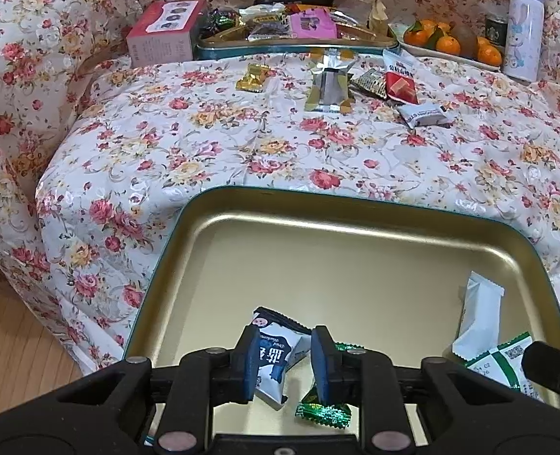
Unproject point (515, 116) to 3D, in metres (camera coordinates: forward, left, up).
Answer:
(0.406, -0.323, 0.159)

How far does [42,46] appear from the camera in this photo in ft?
1.106

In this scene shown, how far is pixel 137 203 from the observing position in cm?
31.5

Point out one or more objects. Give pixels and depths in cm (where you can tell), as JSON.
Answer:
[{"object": "bottle", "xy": [522, 25], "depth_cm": 42.8}, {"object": "golden tin tray", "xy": [355, 205], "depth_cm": 30.3}, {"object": "pink box", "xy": [163, 33], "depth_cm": 45.4}, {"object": "green candy", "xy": [323, 412]}, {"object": "blue-and-white packet", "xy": [275, 351], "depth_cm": 21.2}]

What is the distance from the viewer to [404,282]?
0.913 feet

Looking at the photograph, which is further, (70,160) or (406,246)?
(70,160)

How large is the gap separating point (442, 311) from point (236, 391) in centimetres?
22.0

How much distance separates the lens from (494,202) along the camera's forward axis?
0.301 m

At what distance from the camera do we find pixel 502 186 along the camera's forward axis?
31.6cm

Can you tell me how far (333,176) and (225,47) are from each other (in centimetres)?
29.9

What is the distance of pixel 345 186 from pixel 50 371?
0.909m

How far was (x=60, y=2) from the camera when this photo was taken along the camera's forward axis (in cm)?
35.2

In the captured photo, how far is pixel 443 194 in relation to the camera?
0.992 ft

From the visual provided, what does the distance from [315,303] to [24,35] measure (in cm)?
45.1

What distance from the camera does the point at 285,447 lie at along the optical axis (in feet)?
0.187

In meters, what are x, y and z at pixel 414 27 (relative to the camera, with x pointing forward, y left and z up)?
(0.492, -0.214, 0.327)

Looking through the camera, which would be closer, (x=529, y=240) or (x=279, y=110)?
(x=529, y=240)

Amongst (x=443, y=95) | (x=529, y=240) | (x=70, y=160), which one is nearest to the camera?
(x=529, y=240)
